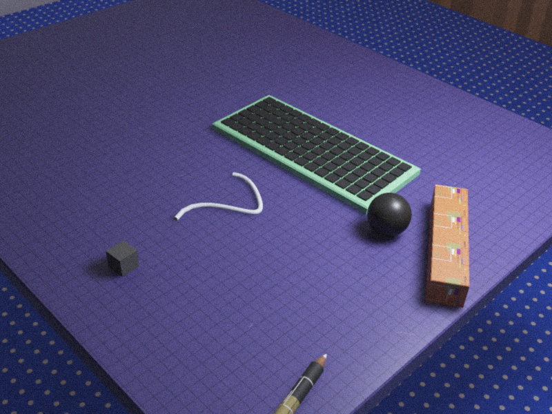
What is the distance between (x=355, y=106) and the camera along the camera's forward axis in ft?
3.734

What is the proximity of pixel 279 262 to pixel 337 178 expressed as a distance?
0.176 m

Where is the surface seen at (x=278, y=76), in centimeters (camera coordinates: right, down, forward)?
(0.4, -23.3, 121.2)

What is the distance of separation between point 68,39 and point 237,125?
467mm

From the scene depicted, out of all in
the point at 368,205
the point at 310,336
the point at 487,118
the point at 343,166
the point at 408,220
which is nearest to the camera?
the point at 310,336

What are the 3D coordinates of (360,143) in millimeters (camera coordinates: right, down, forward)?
(127, -96, 1020)

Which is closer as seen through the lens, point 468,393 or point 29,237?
point 29,237

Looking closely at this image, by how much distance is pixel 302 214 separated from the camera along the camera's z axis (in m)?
0.910

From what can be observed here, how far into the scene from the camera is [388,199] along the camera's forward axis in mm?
849

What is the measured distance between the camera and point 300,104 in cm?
113.8

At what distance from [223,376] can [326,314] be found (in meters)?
0.142

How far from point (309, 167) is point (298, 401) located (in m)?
0.392

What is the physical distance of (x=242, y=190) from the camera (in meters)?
0.948

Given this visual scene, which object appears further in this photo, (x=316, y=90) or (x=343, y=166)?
(x=316, y=90)

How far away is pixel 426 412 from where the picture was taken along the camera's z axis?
1510mm

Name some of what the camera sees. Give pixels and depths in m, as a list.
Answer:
- box (448, 247): 0.812 m
- block (122, 258): 0.794 m
- ball (389, 214): 0.842 m

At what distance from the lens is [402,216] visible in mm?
845

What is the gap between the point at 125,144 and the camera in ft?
3.372
